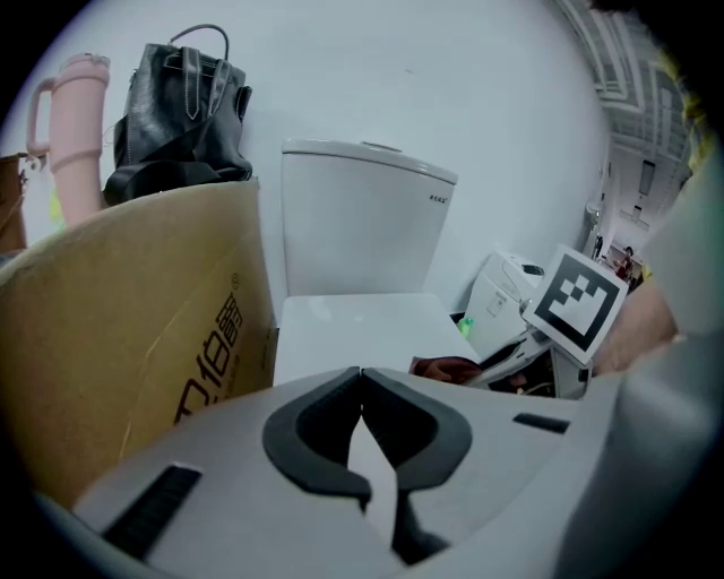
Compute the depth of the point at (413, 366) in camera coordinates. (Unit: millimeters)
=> Depth: 205 mm.
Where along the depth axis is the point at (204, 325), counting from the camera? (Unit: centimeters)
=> Depth: 18.6 cm.
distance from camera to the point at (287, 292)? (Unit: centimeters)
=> Somewhere near 37.1 cm.
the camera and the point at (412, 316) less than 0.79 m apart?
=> yes
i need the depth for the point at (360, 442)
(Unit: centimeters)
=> 16.0 cm or so.
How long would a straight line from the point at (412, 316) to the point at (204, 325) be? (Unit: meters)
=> About 0.362 m, straight-line.
